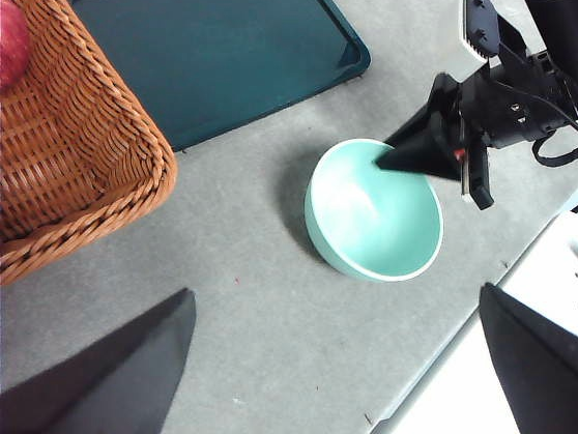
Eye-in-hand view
1. You're looking through the wrist camera. How would you move to aim straight at the red apple?
Move the gripper 7.6 inches left and 2.2 inches up.
2. How far past the fingertips, in the pointing direction, is the red apple?
Still 7.4 inches.
3. What's the distance from the claw tips to the wicker basket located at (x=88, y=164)?
About 10.7 inches.
